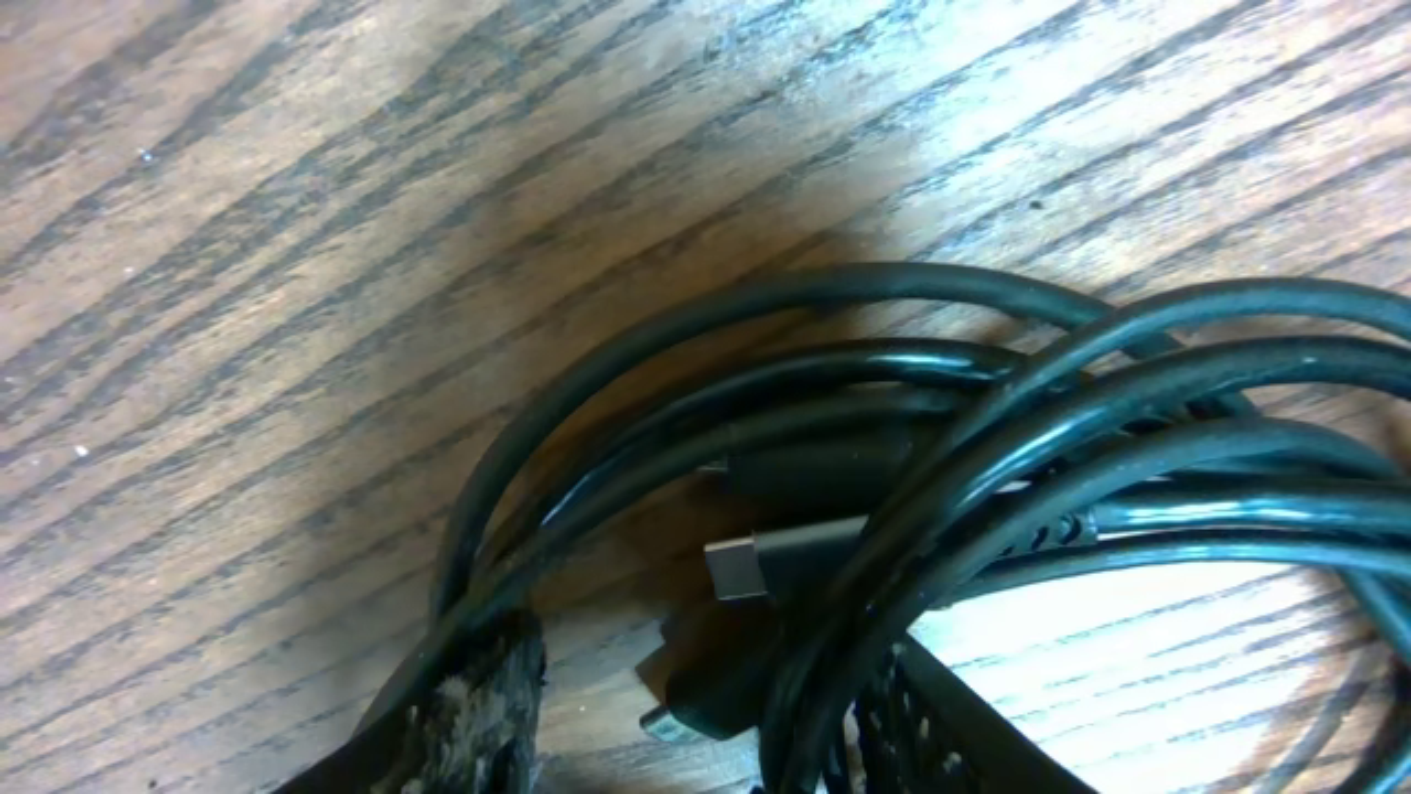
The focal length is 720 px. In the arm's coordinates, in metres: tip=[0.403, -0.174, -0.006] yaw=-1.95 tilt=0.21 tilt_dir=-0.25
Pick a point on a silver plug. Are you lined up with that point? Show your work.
Silver plug: at (761, 561)
Spot straight below the gripper: (700, 651)
Error right in the image ≈ 0.008 m
Error up in the image ≈ 0.016 m
Image right, in the arm's axes = (cos(yaw), sin(yaw)) = (cos(-1.95), sin(-1.95)) = (-0.370, -0.929)
Image up, in the arm's axes = (-sin(yaw), cos(yaw)) = (0.929, -0.370)
Move = error right * image right + error up * image up = 0.008 * (-0.370, -0.929) + 0.016 * (0.929, -0.370) = (0.012, -0.013) m
New position = tip + move = (0.403, -0.174) + (0.012, -0.013) = (0.415, -0.187) m
Distance to move = sqrt(0.012^2 + (-0.013)^2) = 0.018 m
Lined up (within 0.02 m)? 0.018 < 0.02, so yes
